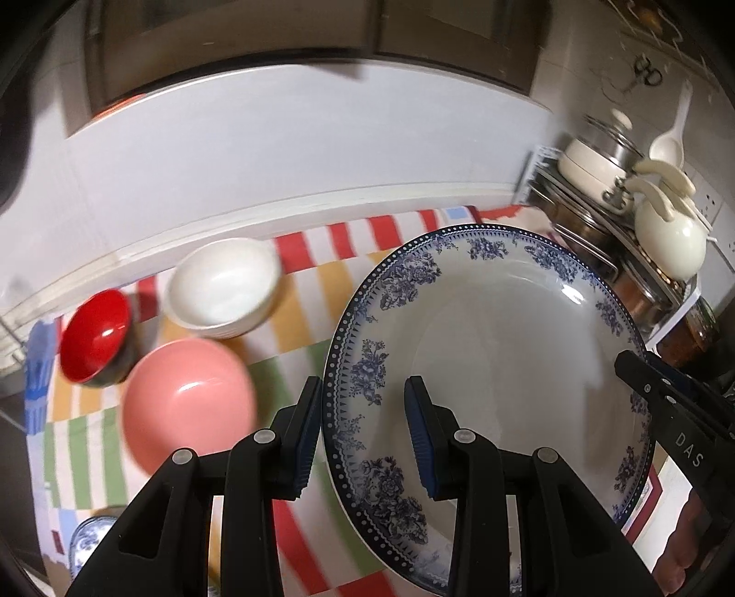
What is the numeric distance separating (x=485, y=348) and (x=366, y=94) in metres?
0.321

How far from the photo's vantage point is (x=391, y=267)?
14.6cm

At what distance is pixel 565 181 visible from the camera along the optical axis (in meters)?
0.373

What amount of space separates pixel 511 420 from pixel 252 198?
14.34 inches

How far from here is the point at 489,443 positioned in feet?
0.234

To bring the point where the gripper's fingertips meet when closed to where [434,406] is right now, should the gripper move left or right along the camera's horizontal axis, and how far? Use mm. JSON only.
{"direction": "right", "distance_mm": 25}

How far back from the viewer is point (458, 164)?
15.99 inches

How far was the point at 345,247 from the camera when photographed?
1.226 ft

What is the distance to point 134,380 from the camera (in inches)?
7.17

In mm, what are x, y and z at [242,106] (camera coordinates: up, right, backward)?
(228, -135, -230)

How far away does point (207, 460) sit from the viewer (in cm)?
6.9

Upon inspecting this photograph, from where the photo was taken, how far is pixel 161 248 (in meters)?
0.306

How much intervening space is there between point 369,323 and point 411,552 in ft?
0.347

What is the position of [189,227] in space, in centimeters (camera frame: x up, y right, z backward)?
(11.3, -23.4, -31.4)

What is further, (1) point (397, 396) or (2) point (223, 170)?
(2) point (223, 170)

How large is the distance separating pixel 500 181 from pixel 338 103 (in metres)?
0.357

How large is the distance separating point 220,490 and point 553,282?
0.205 meters

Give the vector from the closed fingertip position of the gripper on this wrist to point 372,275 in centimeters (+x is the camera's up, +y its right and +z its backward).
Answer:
(5.3, 0.5, -1.2)

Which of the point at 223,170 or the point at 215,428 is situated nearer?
the point at 215,428

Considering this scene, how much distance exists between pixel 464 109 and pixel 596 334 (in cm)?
36.5

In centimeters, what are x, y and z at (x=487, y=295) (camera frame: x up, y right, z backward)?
(1.0, 7.1, -15.3)

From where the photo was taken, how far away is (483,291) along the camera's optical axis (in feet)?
0.502

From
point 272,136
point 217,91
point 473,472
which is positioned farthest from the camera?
point 272,136

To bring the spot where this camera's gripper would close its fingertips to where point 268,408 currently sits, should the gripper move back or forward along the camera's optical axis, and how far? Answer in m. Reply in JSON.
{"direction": "forward", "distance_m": 0.107}

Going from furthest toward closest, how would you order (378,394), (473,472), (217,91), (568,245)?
(568,245), (217,91), (378,394), (473,472)

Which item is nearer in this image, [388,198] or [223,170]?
[223,170]

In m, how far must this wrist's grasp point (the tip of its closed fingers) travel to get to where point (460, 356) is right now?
0.051
